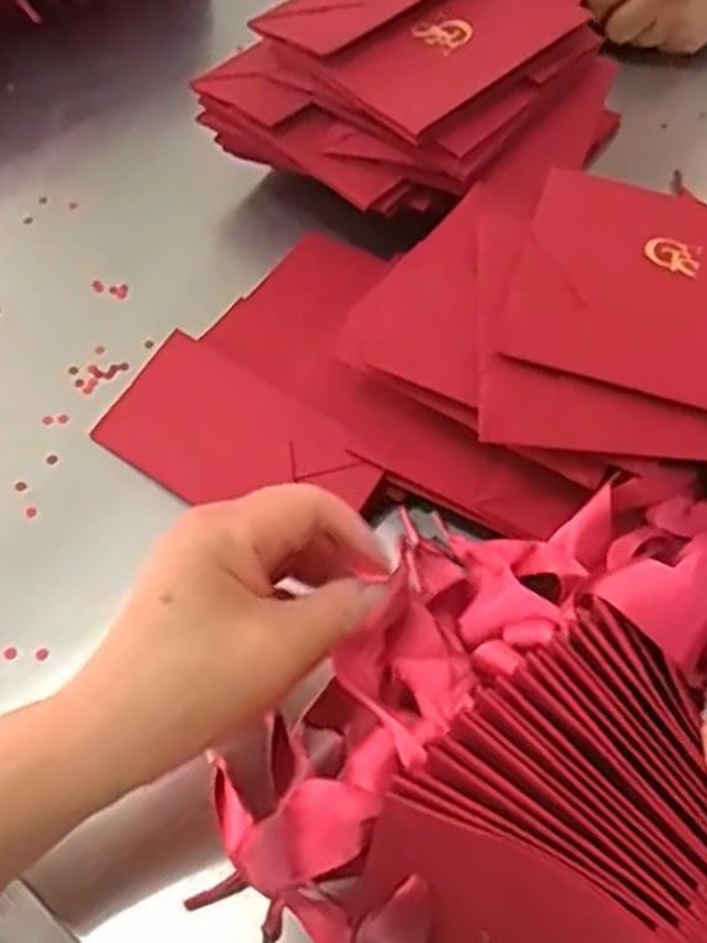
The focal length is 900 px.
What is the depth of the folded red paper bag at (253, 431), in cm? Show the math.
Opposite edges: (137, 373), (358, 509)
Real size: about 12.6 cm
Size in the image = sqrt((358 - 137)^2 + (509 - 373)^2) = 259 px
Distance = focal length * real size / size in the image = 900 * 12.6 / 259 = 43.8 cm
